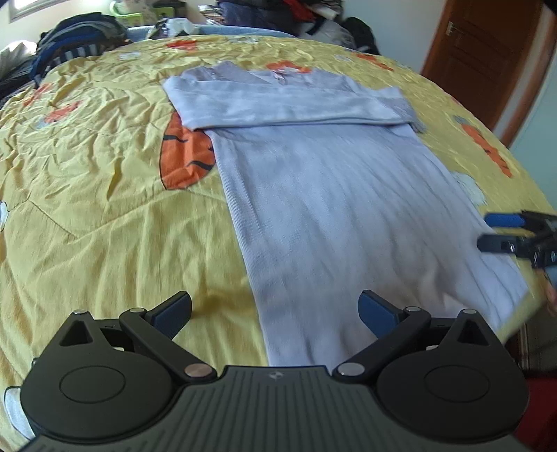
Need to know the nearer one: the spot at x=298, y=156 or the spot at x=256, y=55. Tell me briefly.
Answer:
That would be the spot at x=298, y=156.
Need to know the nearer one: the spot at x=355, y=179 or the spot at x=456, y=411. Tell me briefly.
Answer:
That would be the spot at x=456, y=411.
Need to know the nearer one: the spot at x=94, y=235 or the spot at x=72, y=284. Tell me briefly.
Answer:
That would be the spot at x=72, y=284.
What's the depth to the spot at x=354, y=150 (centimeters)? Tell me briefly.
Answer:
Close to 27.5cm.
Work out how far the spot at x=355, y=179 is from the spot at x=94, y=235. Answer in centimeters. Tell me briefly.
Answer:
23.6cm
